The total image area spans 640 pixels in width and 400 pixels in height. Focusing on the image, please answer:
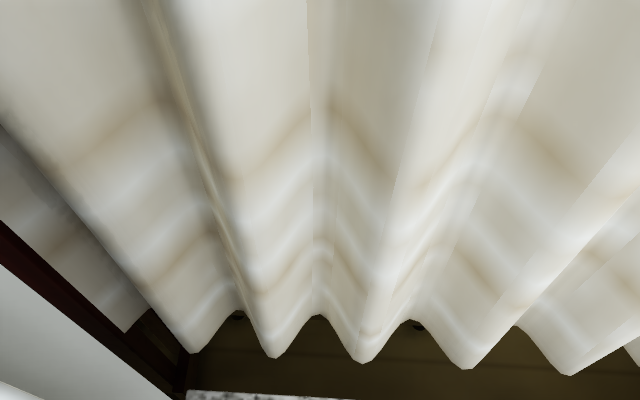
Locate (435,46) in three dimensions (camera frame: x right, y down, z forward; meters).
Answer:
(0.035, -0.046, 0.164)

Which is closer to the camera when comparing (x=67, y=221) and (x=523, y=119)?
(x=523, y=119)

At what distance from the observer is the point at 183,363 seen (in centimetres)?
118.3

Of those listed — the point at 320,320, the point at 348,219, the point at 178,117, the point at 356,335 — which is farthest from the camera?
the point at 320,320

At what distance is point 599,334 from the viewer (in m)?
0.408

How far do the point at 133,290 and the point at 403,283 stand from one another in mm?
250

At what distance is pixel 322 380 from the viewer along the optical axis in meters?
1.262

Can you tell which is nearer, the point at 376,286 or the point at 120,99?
the point at 120,99

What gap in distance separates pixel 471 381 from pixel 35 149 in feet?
4.012

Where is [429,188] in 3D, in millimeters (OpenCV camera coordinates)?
(49, -5, 243)

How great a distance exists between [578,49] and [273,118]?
0.119 meters

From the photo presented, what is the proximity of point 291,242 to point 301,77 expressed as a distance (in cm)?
13.6

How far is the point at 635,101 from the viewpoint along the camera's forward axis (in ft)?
0.622

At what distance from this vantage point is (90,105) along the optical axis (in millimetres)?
227

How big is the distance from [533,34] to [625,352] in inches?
52.55

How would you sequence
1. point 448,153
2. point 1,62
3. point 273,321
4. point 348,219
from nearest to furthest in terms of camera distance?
point 1,62 < point 448,153 < point 348,219 < point 273,321

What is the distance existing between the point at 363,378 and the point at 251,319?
33.86 inches

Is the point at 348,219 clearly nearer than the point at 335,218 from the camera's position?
Yes

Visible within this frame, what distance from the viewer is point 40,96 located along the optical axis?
205mm

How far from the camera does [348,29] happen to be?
0.207 m

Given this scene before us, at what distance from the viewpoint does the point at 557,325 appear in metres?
0.453

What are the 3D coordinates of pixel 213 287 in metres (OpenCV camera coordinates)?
(-0.088, 0.072, 0.446)

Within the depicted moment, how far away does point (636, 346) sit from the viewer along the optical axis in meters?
0.485
